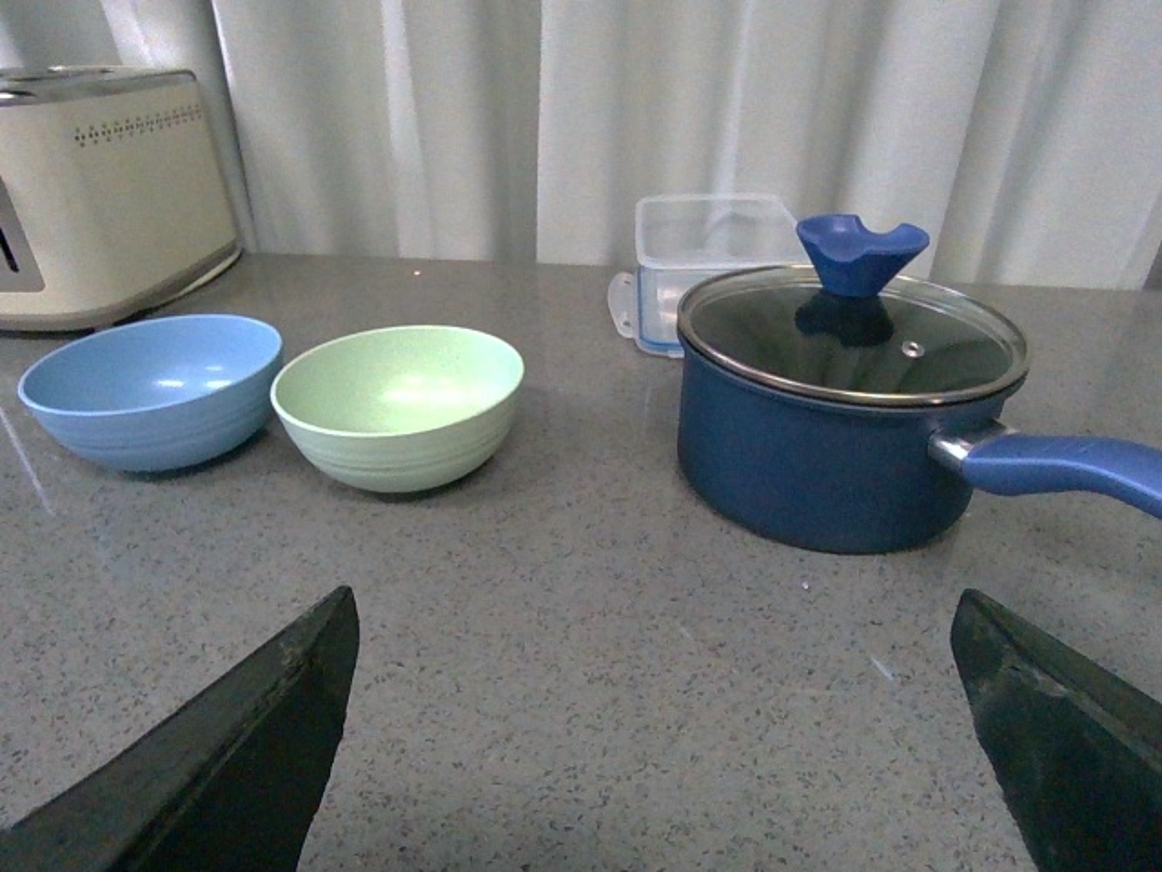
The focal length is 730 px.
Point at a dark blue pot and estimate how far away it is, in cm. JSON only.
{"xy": [848, 409], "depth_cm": 29.7}
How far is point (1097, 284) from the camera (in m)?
0.686
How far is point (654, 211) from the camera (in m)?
0.688
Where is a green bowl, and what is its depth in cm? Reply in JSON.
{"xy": [396, 406], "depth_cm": 44.3}
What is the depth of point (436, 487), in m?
0.395
